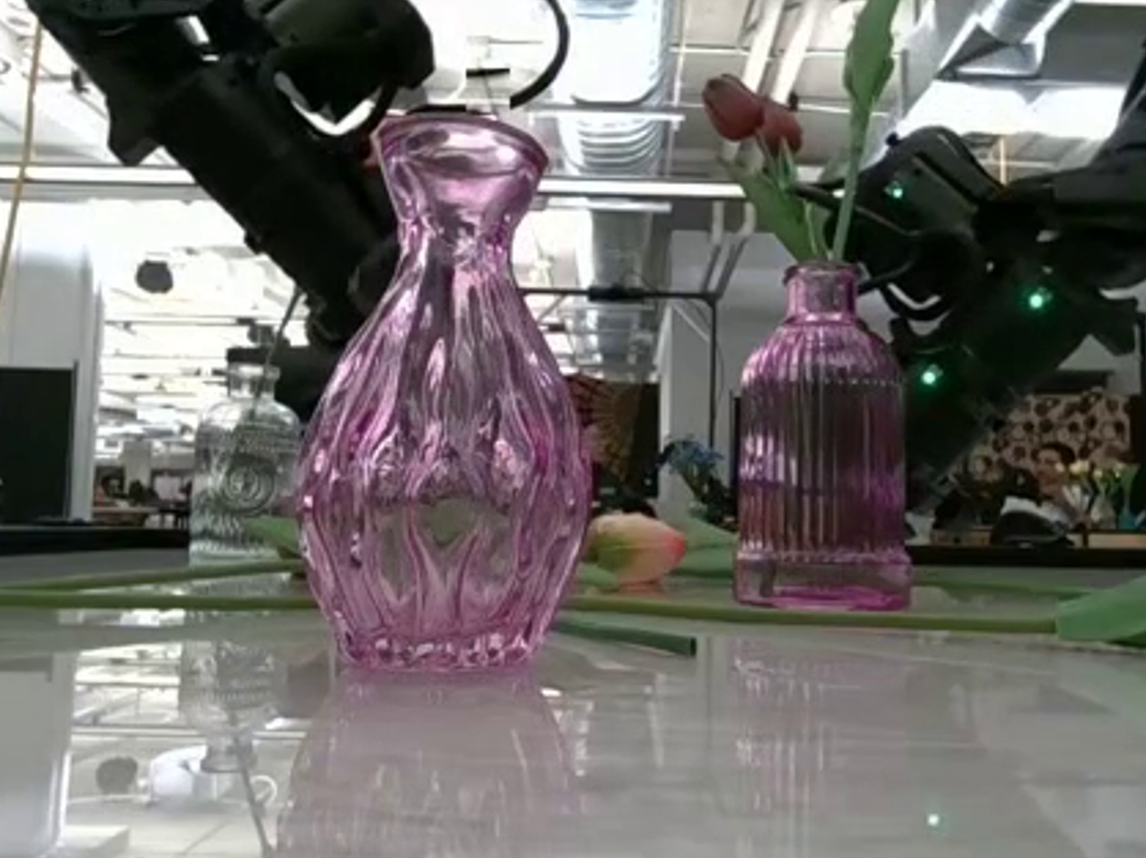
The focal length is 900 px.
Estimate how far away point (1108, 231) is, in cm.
41.3
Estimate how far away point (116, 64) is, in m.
0.41
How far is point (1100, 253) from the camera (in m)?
0.41
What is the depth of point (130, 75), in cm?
41.8
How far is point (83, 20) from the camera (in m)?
0.39
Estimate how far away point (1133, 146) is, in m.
0.41
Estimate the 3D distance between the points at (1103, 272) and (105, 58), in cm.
47.4
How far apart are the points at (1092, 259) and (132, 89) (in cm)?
46.6
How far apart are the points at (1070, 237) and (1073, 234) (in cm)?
0.5
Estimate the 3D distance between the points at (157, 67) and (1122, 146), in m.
0.45
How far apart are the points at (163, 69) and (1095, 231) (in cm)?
44.5
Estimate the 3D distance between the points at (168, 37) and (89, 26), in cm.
3.1
